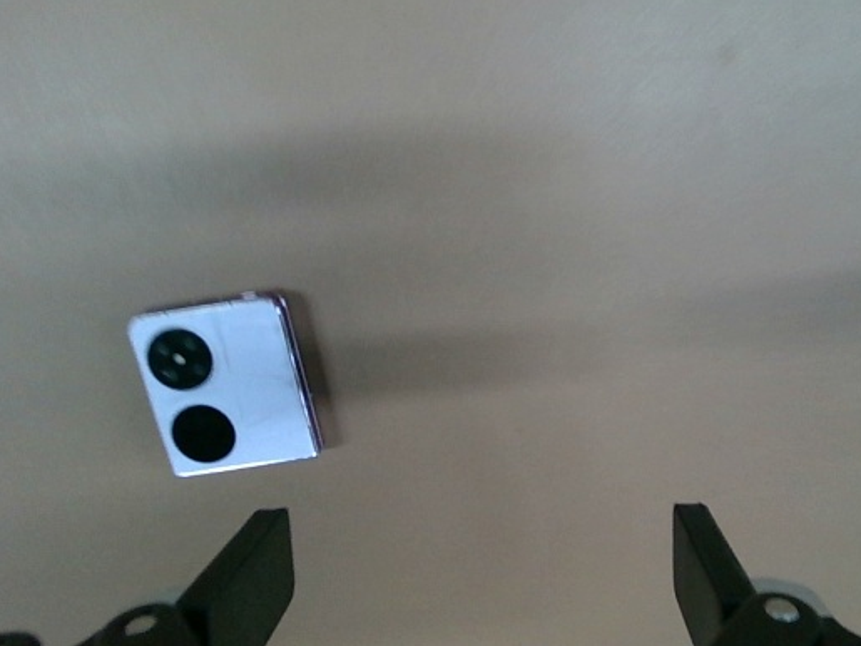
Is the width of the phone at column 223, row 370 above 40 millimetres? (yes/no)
yes
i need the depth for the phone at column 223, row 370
30.5 centimetres
